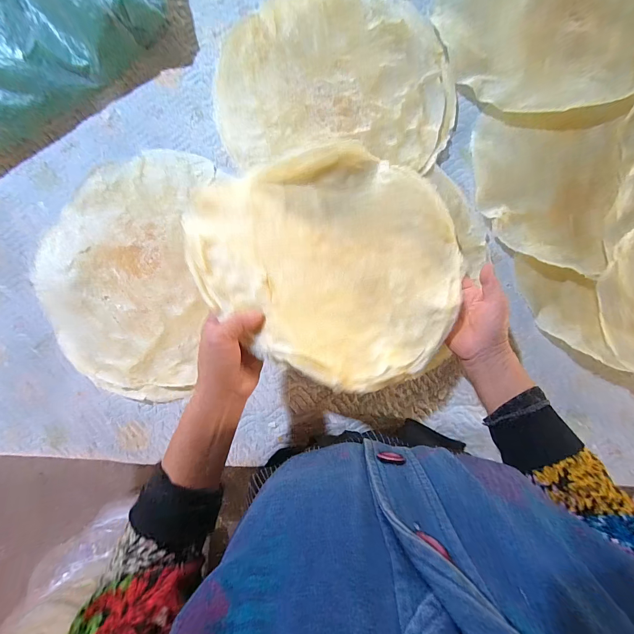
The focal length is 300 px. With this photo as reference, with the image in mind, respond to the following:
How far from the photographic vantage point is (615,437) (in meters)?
0.47

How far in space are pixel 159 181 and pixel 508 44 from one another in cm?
59.8

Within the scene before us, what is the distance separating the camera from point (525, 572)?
164mm

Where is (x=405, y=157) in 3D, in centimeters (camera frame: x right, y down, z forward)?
(14.1, -25.3, 47.2)

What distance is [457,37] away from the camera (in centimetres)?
46.7

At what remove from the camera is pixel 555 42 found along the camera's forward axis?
1.527 ft

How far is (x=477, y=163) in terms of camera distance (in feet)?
1.51

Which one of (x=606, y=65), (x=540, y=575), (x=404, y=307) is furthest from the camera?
(x=606, y=65)

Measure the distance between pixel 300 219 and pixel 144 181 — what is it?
0.879 feet

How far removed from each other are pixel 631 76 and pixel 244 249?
0.63m

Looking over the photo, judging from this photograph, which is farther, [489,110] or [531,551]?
[489,110]

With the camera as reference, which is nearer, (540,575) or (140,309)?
(540,575)

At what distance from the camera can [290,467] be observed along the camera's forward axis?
0.973 feet

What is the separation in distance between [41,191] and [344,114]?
1.672 feet

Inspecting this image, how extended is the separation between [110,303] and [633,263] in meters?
0.80

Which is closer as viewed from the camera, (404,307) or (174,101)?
(404,307)

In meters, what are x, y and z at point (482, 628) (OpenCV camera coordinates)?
(0.073, 0.136, 0.130)

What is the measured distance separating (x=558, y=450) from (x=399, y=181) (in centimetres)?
39.6

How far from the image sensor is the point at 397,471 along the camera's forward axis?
252 millimetres

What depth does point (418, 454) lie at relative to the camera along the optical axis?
11.20 inches

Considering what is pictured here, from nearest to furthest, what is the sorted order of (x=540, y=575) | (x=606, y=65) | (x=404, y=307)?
(x=540, y=575)
(x=404, y=307)
(x=606, y=65)

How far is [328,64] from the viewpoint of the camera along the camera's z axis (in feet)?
1.60

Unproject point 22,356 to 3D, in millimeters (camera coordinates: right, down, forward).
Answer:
(-469, 62, 474)
